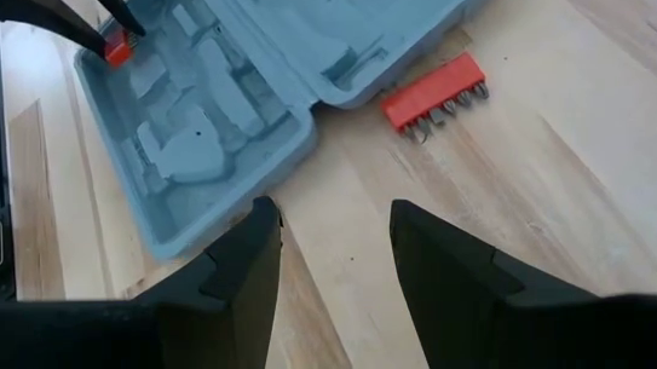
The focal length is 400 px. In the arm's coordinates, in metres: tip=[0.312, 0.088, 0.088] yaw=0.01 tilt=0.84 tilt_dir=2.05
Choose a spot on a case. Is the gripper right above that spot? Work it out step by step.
Case: at (289, 18)
Going straight down, the gripper lands at: (413, 255)
Error right in the image ≈ -0.057 m
Error up in the image ≈ 0.142 m
Image right, in the arm's axes = (cos(yaw), sin(yaw)) = (cos(0.01), sin(0.01)) = (1.000, 0.010)
Image up, in the arm's axes = (-sin(yaw), cos(yaw)) = (-0.010, 1.000)
Move = error right · image right + error up · image up = -0.057 · (1.000, 0.010) + 0.142 · (-0.010, 1.000) = (-0.058, 0.141) m
Goal = tip + move = (0.312, 0.088) + (-0.058, 0.141) = (0.254, 0.229) m
Length of the move = √((-0.058)² + 0.141²) = 0.152 m
Lined up (within 0.02 m)? 0.152 ≥ 0.02, so no
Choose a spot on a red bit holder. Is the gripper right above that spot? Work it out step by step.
Red bit holder: at (424, 101)
Going straight down, the gripper lands at: (413, 255)
Error right in the image ≈ 0.015 m
Error up in the image ≈ 0.073 m
Image right, in the arm's axes = (cos(yaw), sin(yaw)) = (cos(0.01), sin(0.01)) = (1.000, 0.010)
Image up, in the arm's axes = (-sin(yaw), cos(yaw)) = (-0.010, 1.000)
Move = error right · image right + error up · image up = 0.015 · (1.000, 0.010) + 0.073 · (-0.010, 1.000) = (0.014, 0.073) m
Goal = tip + move = (0.312, 0.088) + (0.014, 0.073) = (0.326, 0.161) m
Length of the move = √(0.014² + 0.073²) = 0.074 m
Lined up (within 0.02 m)? 0.074 ≥ 0.02, so no
